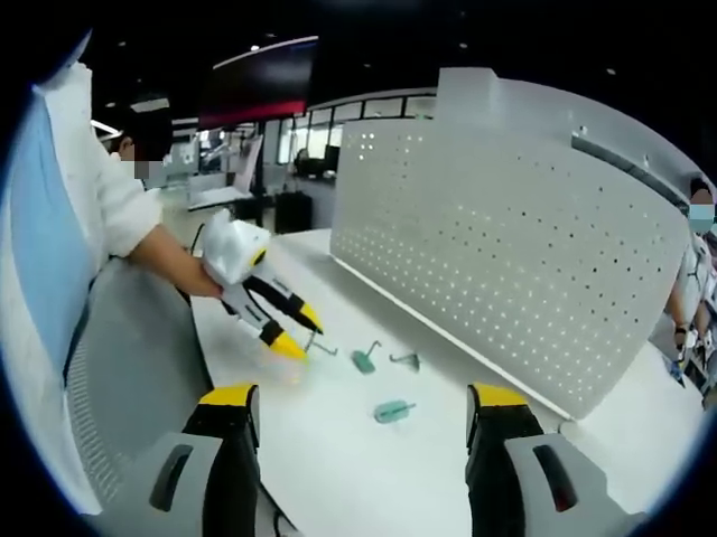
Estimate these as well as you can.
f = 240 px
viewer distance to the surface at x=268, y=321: 27 centimeters
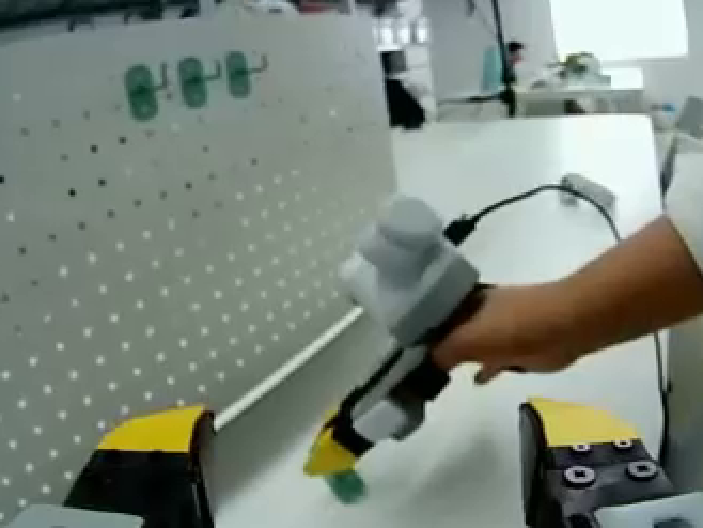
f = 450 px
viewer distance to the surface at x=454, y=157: 134 centimeters
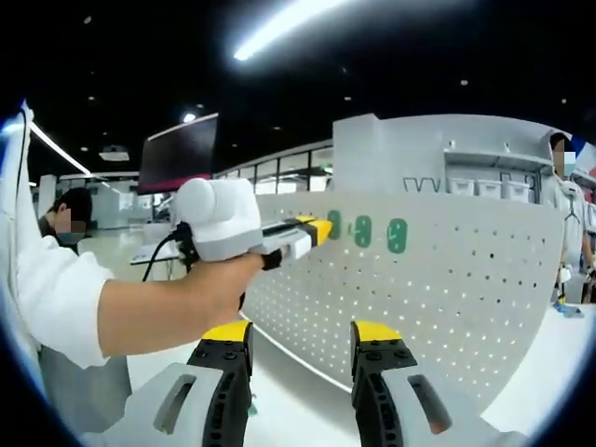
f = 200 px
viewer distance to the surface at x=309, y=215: 34 centimeters
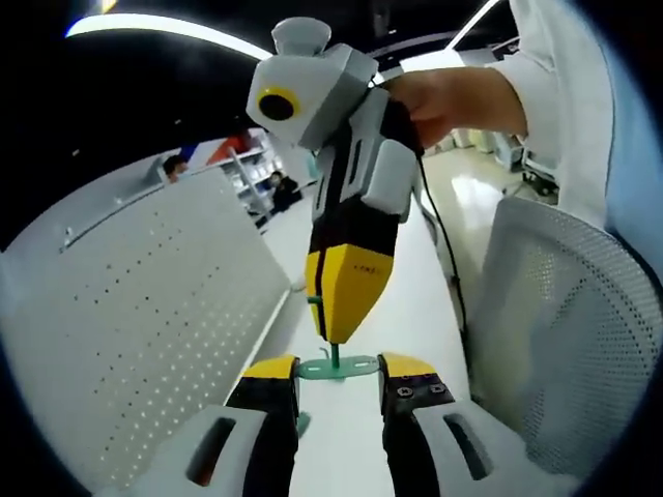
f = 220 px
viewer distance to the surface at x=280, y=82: 9 centimeters
